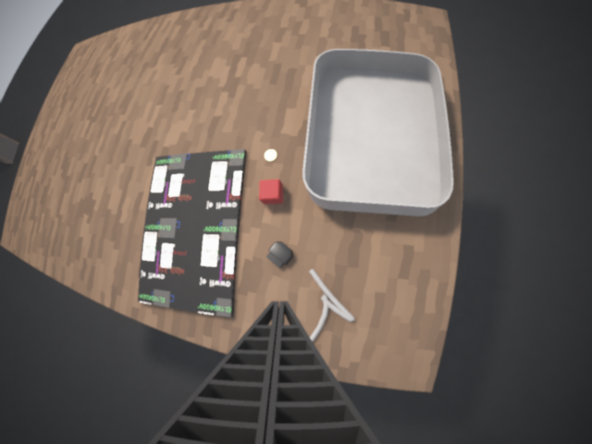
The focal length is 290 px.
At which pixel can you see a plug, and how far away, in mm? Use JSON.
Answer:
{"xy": [279, 253], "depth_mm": 384}

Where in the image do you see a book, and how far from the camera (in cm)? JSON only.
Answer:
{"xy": [192, 232], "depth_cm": 41.6}

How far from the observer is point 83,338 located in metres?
1.274

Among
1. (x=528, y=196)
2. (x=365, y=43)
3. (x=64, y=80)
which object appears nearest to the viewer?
(x=365, y=43)

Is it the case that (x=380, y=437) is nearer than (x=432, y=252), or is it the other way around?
(x=432, y=252)

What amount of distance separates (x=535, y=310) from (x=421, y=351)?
1.088 m

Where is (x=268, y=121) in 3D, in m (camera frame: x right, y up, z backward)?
(-0.043, 0.159, -0.441)

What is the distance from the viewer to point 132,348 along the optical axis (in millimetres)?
1210

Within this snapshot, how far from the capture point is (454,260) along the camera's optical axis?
35.3 cm

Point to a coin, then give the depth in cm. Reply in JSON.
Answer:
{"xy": [270, 155], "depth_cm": 42.6}

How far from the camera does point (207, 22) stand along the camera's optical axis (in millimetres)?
526

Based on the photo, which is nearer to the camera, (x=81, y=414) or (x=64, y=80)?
(x=64, y=80)

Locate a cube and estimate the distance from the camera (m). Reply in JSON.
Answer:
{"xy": [271, 191], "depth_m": 0.387}

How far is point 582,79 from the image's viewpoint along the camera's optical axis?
1.053 m

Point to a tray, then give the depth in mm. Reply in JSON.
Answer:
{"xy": [377, 133], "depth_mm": 403}

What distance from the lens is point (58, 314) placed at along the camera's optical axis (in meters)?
1.340

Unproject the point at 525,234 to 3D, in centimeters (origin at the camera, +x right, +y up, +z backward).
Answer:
(101.8, -5.5, -100.4)

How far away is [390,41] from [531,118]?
1.248 meters

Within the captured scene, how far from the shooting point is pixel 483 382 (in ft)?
3.013

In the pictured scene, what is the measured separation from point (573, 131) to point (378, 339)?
67.38 inches

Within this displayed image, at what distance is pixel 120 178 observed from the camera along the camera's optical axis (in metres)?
0.476

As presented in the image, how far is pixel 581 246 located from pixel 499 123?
0.746 m
